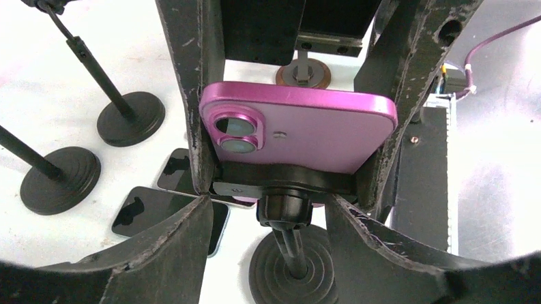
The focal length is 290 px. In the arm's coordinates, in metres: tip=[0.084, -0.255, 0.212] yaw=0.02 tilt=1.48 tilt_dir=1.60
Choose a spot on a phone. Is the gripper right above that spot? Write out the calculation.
Phone: at (315, 129)
Spot straight below the gripper: (265, 199)
Gap right in the picture ~ 0.026 m
Gap up in the picture ~ 0.002 m
Picture right, in the arm's axes = (cos(yaw), sin(yaw)) = (cos(0.02), sin(0.02)) = (1.000, 0.020)
Picture up, in the arm's axes = (-sin(yaw), cos(yaw)) = (-0.020, 1.000)
Move = gap right * picture right + gap up * picture up = 0.026 * (1.000, 0.020) + 0.002 * (-0.020, 1.000) = (0.026, 0.003) m
Target = tip + move = (0.084, -0.255) + (0.026, 0.003) = (0.110, -0.252) m
Length of the move = sqrt(0.026**2 + 0.003**2) = 0.026 m
Lined up (within 0.02 m)? 0.026 >= 0.02, so no
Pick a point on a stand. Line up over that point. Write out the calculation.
Stand: at (60, 180)
Spot straight below the gripper: (265, 199)
Gap right in the picture ~ -0.325 m
Gap up in the picture ~ 0.150 m
Picture right, in the arm's axes = (cos(yaw), sin(yaw)) = (cos(0.02), sin(0.02)) = (1.000, 0.020)
Picture up, in the arm's axes = (-sin(yaw), cos(yaw)) = (-0.020, 1.000)
Move = gap right * picture right + gap up * picture up = -0.325 * (1.000, 0.020) + 0.150 * (-0.020, 1.000) = (-0.328, 0.143) m
Target = tip + move = (0.084, -0.255) + (-0.328, 0.143) = (-0.244, -0.112) m
Length of the move = sqrt((-0.328)**2 + 0.143**2) = 0.358 m
Lined up before the move (within 0.02 m)? 0.358 >= 0.02, so no
